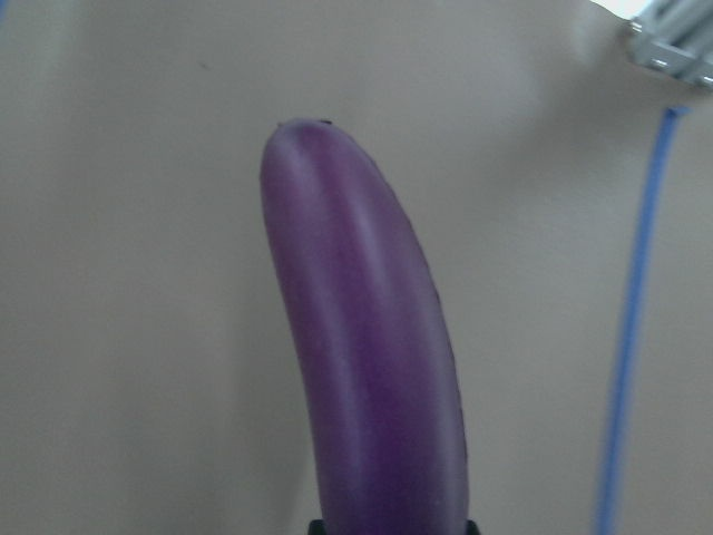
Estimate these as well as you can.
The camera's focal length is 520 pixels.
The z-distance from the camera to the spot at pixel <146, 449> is 27.0 centimeters.
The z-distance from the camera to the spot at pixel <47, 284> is 27.7 centimeters.
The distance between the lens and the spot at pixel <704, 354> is 29.9 centimeters.
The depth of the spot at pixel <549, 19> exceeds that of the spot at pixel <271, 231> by 18.7 centimeters.
